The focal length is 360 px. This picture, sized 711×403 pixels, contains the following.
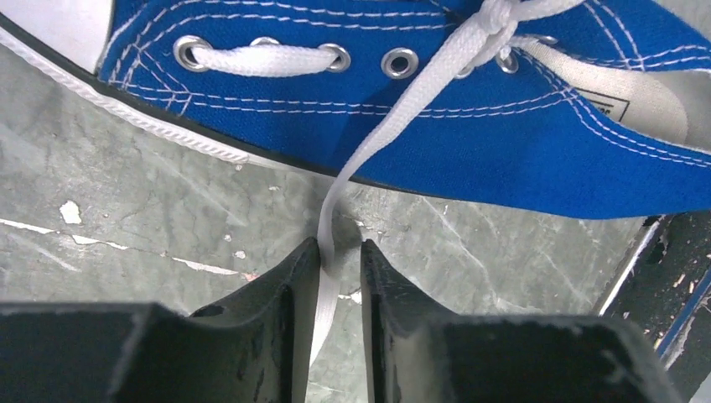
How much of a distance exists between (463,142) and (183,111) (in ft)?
0.271

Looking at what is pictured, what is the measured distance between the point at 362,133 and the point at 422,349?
0.271 feet

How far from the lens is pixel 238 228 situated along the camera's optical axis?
0.143 metres

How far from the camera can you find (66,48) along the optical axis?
8.5cm

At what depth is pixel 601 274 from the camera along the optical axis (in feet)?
0.649

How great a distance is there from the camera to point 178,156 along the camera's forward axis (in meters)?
0.130

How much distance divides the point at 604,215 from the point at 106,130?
7.17 inches

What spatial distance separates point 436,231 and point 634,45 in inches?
3.82

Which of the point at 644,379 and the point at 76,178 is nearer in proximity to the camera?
the point at 644,379

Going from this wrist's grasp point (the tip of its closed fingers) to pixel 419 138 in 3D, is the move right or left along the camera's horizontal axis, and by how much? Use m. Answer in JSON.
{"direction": "right", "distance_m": 0.026}

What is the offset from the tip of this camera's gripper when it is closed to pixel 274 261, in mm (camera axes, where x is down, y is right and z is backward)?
(7, -27, -2)

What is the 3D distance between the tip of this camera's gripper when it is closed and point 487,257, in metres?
0.076

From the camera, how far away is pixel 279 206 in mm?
144

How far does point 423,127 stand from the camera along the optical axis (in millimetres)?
110

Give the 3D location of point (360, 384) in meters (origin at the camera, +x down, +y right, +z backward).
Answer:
(0.091, 0.003, -0.183)

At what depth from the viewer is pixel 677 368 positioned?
0.233 m

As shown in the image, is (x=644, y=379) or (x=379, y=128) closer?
(x=644, y=379)

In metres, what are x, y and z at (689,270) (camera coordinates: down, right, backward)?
(0.040, 0.199, -0.213)

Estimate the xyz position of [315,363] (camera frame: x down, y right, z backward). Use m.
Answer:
(0.076, -0.019, -0.172)

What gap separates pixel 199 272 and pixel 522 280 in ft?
0.509

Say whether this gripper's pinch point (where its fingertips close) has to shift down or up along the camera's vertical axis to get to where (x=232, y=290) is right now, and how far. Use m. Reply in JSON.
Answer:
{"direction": "down", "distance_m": 0.019}

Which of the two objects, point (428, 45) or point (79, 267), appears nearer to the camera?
point (428, 45)

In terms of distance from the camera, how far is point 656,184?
0.401 feet

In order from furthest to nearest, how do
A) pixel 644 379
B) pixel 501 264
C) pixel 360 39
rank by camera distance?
1. pixel 501 264
2. pixel 360 39
3. pixel 644 379

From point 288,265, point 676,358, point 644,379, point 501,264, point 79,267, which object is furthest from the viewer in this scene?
point 676,358

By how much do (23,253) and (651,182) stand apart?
0.725 feet

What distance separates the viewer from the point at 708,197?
121 mm
